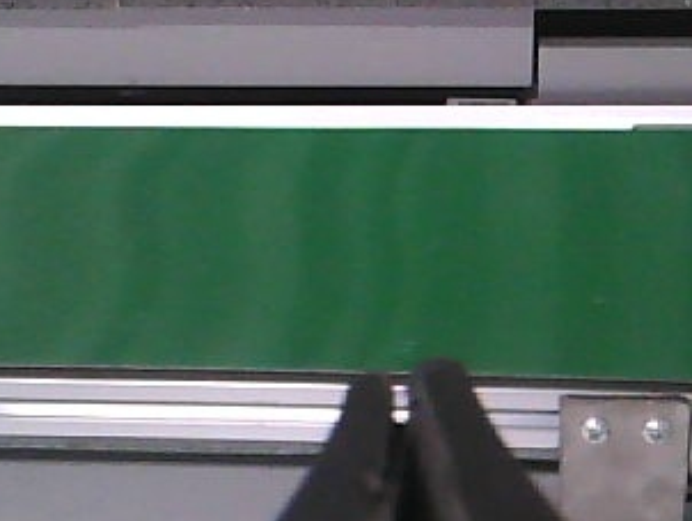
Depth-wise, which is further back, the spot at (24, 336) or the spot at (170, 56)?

the spot at (170, 56)

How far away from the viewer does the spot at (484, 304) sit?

33.0cm

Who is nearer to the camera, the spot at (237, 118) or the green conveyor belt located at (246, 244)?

the green conveyor belt located at (246, 244)

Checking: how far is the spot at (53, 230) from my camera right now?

37.8cm

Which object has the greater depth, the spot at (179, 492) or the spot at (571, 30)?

the spot at (571, 30)

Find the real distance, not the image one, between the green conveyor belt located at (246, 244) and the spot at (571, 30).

30.3cm

